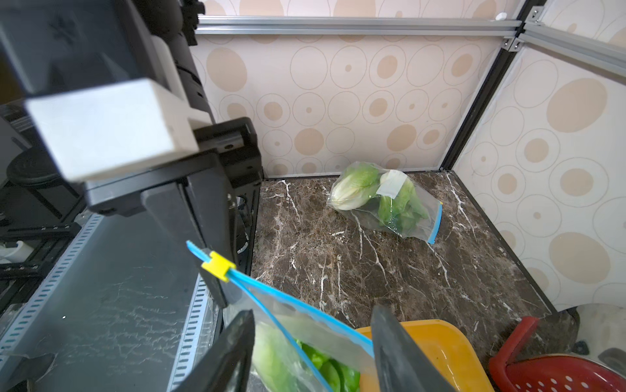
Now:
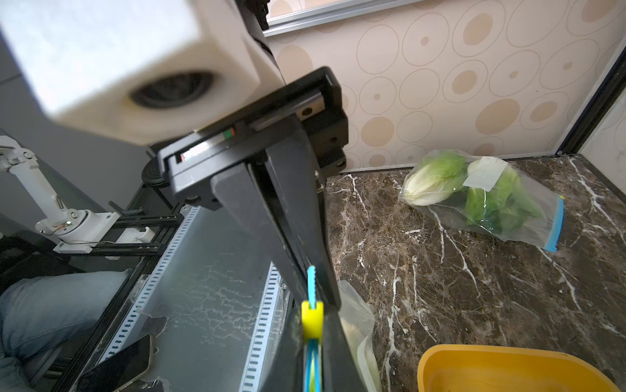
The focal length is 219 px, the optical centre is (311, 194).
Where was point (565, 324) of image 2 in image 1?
[440, 298]
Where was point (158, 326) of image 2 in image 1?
[40, 367]
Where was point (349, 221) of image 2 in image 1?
[282, 226]
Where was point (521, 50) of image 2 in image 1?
[416, 88]
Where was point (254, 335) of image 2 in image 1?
[178, 353]
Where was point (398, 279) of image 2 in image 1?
[325, 277]
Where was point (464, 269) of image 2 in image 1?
[376, 262]
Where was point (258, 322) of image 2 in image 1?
[184, 339]
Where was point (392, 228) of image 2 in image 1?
[321, 231]
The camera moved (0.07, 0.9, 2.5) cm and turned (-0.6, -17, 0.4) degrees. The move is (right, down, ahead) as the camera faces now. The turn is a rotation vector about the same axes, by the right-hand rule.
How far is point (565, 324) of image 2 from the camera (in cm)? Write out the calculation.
Same point in image 1: (440, 298)
Lens distortion: small, but non-square pixels can throw off triangulation
Depth by eye ≈ 38.8 cm
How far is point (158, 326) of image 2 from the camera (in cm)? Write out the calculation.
Same point in image 1: (40, 367)
Lens distortion: small, but non-square pixels can throw off triangulation
Depth by eye ≈ 54.2 cm
